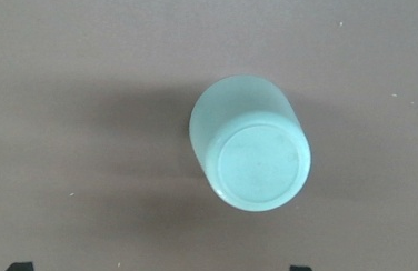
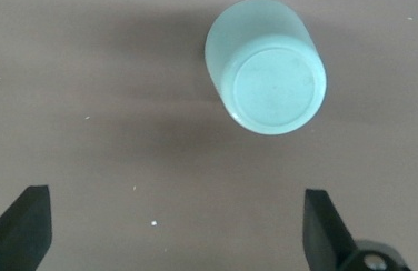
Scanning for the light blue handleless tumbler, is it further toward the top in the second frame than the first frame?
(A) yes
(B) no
A
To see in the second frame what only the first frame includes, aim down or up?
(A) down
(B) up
B
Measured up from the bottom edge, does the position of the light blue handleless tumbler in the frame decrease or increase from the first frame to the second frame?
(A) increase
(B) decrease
A
